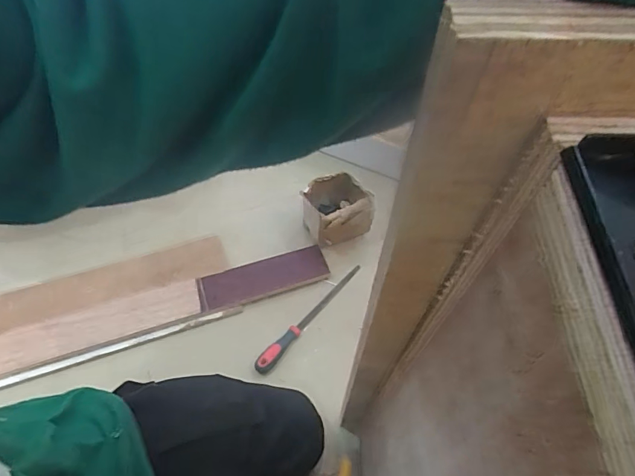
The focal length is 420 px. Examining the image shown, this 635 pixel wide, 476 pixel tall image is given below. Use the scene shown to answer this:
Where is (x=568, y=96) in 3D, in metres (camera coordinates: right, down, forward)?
(0.072, -0.041, 0.121)

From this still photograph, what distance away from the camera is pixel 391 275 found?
226 mm

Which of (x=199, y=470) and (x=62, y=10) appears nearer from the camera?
(x=62, y=10)

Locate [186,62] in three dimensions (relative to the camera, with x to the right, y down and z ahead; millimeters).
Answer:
(-50, -67, 162)

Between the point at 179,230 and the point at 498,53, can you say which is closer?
the point at 498,53

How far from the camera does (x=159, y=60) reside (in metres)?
0.16

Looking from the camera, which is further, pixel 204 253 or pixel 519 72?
pixel 204 253

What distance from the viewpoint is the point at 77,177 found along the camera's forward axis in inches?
7.25

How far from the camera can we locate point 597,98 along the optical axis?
0.12 metres

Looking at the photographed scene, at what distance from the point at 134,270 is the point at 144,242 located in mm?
96

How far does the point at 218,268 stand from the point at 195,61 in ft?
2.50

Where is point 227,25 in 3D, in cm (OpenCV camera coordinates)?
(-3.3, -7.7, 15.2)

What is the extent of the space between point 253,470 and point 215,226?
0.60 meters

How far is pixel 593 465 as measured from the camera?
0.10m

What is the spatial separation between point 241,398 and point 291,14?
50.3cm

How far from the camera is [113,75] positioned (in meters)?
0.16

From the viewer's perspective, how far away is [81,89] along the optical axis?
0.16m

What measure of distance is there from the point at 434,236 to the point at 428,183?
0.126 ft

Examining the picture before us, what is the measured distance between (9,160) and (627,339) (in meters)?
0.22

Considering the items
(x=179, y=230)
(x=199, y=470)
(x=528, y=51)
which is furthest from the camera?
(x=179, y=230)

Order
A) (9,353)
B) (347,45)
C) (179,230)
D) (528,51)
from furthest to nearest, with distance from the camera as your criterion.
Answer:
(179,230), (9,353), (347,45), (528,51)

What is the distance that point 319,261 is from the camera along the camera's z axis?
36.08 inches

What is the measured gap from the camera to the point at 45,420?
16.03 inches
